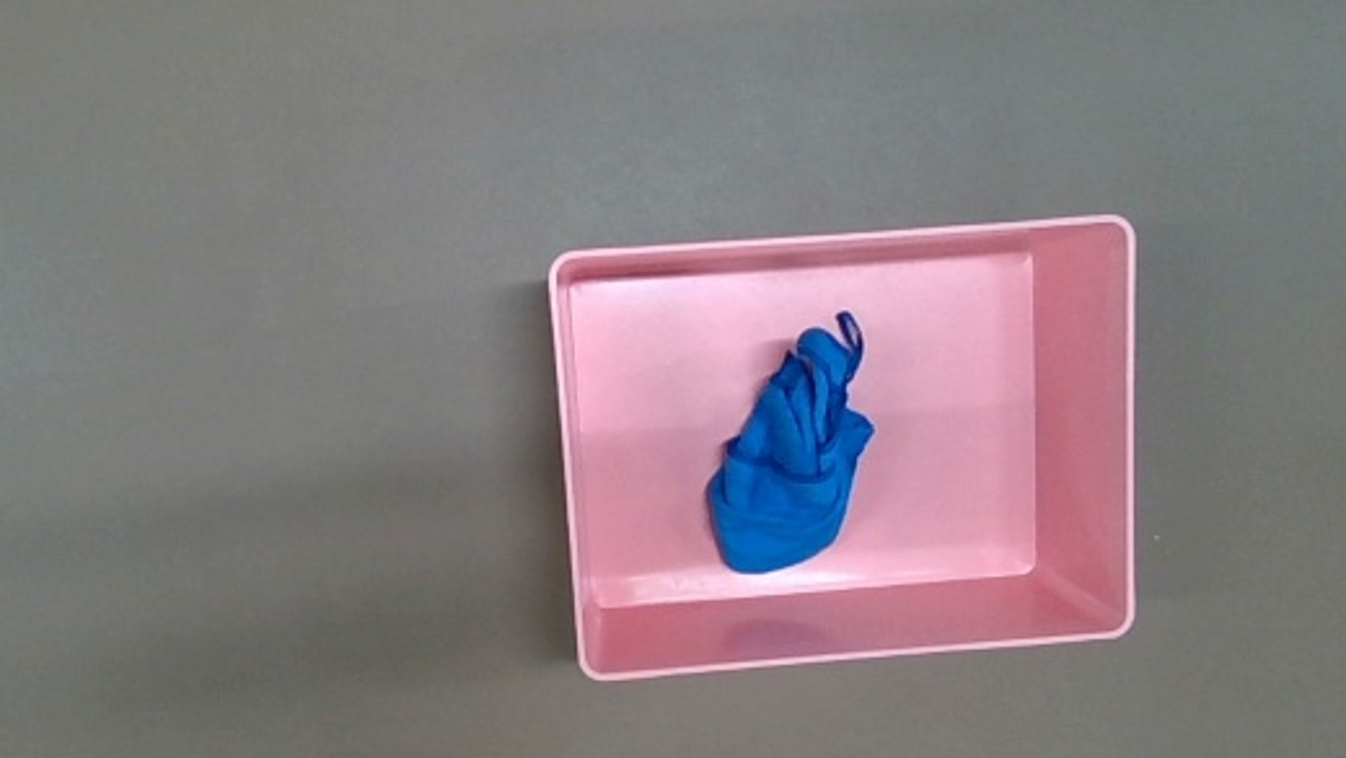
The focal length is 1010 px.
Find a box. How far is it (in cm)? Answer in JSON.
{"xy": [987, 536], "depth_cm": 66.2}
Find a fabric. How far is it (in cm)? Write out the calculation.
Location: (780, 490)
Edge pixels: (747, 569), (855, 323)
Size in pixels = √((855 - 747)² + (569 - 323)²) = 269 px
True size ≈ 17.3 cm
Depth = focal length · true size / size in pixels = 1010 · 17.3 / 269 = 65.0 cm
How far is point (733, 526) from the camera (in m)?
0.644
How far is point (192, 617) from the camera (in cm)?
65.7
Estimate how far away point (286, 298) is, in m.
0.630
